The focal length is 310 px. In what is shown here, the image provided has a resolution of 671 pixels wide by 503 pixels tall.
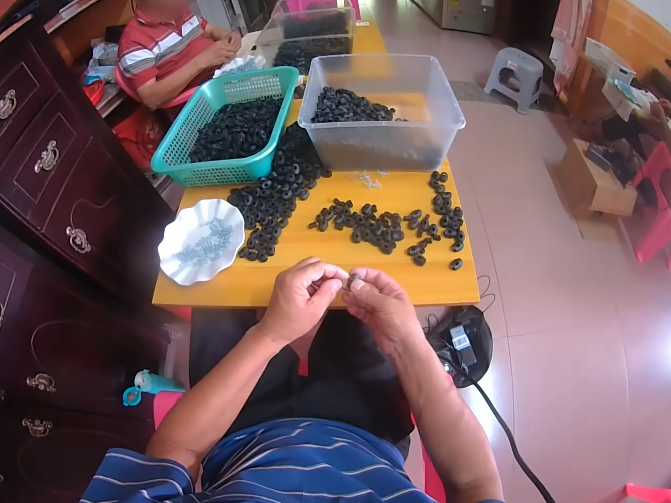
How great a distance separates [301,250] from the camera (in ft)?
1.811

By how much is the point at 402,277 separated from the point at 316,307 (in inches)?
6.75

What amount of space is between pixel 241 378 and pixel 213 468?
0.684 ft

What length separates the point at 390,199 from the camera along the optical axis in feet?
1.914

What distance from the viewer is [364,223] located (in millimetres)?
558

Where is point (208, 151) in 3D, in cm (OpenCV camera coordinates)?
(-29.2, -23.9, 66.3)

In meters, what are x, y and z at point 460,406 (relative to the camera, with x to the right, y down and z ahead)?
(0.169, 0.199, 0.349)

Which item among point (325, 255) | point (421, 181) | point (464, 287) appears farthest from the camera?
point (421, 181)

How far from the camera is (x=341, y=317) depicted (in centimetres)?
58.2

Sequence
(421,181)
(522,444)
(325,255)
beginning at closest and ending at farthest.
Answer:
(325,255) → (421,181) → (522,444)

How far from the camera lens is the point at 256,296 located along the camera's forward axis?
512mm

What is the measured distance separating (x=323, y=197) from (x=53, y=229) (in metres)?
0.601

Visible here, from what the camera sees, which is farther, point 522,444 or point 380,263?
point 522,444

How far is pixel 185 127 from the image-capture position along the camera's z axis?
0.685 m

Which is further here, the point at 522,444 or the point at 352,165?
the point at 522,444

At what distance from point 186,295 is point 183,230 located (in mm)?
147

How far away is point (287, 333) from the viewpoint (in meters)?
0.380

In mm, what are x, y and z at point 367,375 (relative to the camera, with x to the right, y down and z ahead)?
(57, 209, 503)

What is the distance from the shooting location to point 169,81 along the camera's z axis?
831 millimetres

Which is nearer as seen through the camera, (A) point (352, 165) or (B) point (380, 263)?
(B) point (380, 263)

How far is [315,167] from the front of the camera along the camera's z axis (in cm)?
62.3

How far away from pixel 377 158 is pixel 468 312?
0.602 m

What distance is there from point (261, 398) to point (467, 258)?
0.417 m
